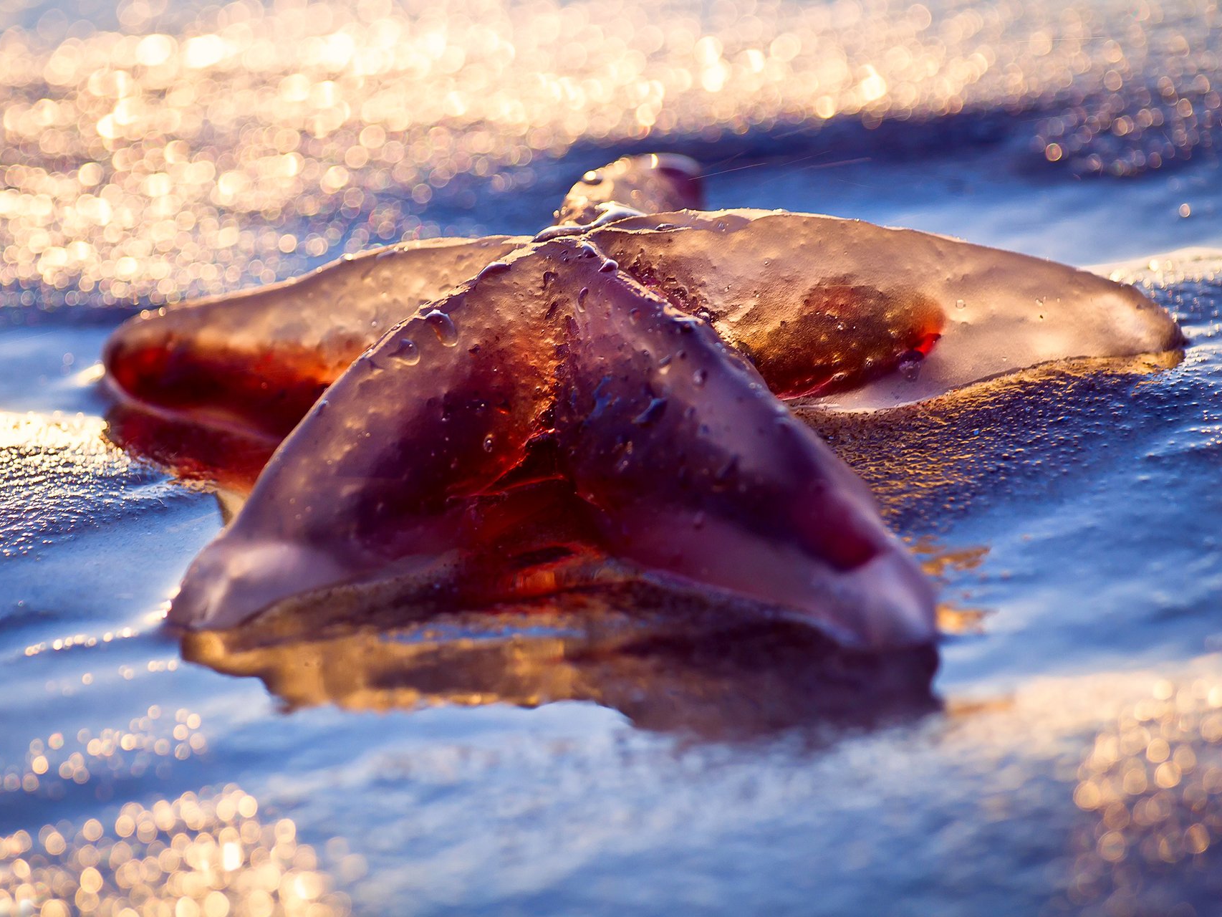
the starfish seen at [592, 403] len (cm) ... 10.0
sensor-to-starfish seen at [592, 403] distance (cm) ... 19.3
